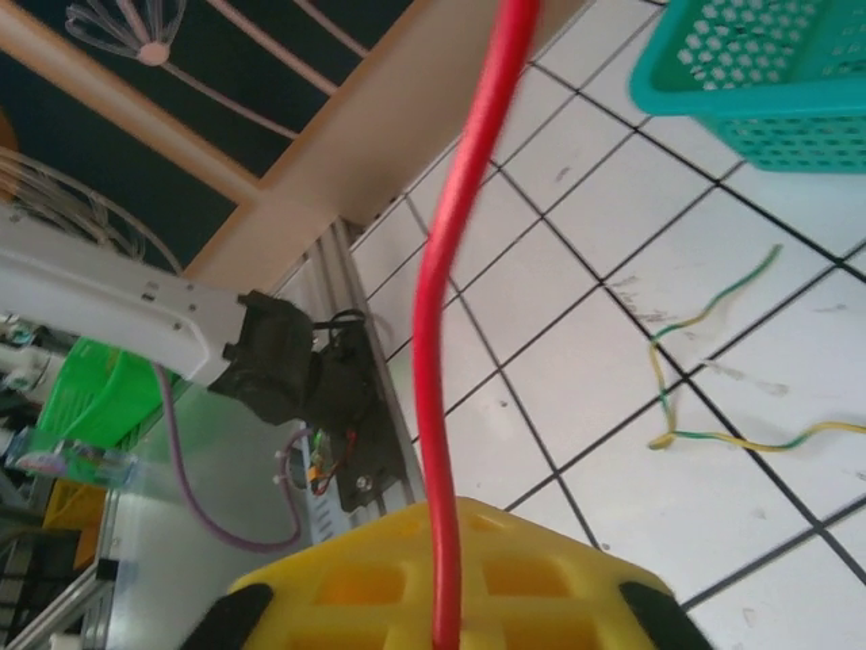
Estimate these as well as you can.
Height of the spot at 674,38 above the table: 101 mm
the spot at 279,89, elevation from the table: 159 mm
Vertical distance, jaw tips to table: 234 mm
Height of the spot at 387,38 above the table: 105 mm
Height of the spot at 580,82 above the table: 0 mm
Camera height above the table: 309 mm
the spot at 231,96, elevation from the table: 193 mm
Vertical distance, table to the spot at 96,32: 322 mm
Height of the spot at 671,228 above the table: 0 mm
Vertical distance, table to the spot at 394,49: 92 mm
